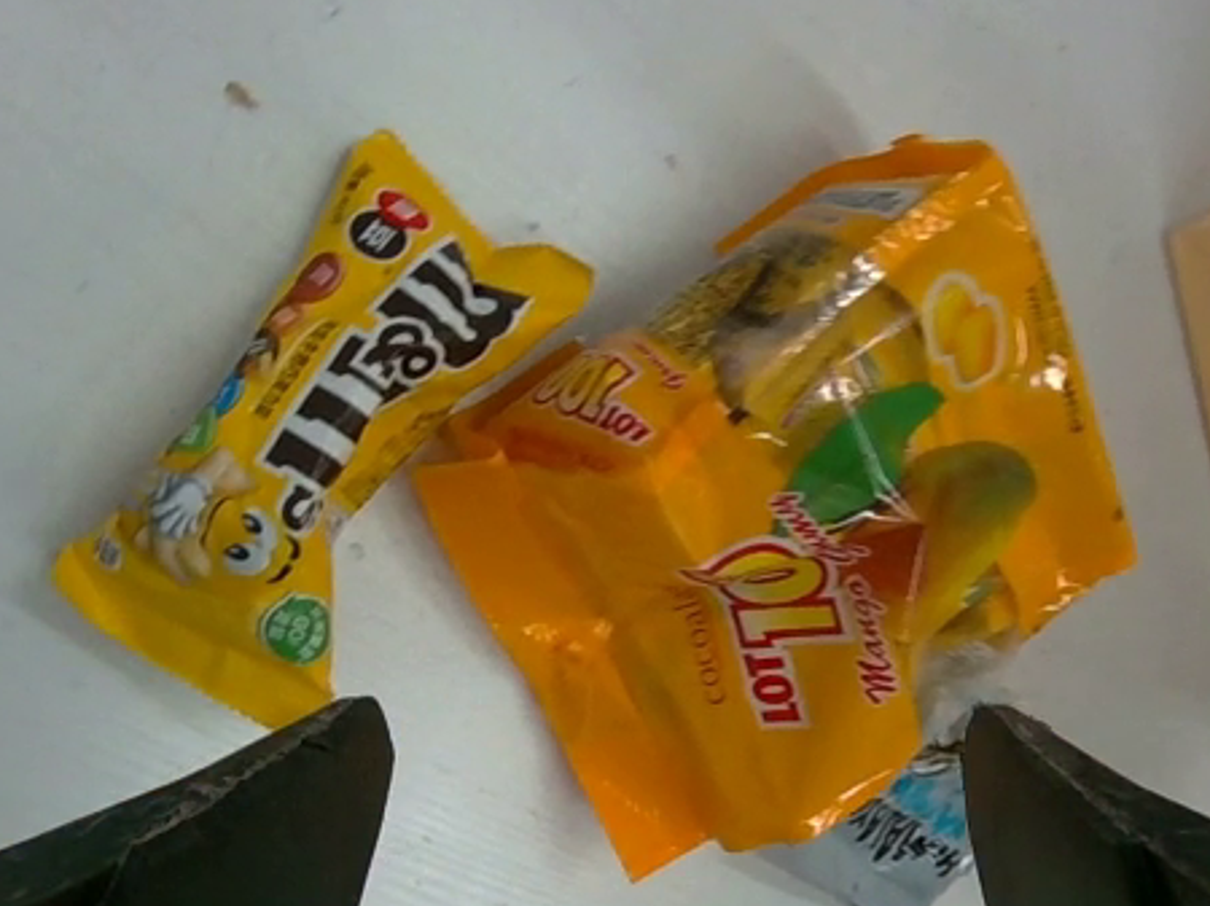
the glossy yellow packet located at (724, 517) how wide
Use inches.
about 4.2 in
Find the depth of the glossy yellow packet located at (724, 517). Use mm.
about 236 mm
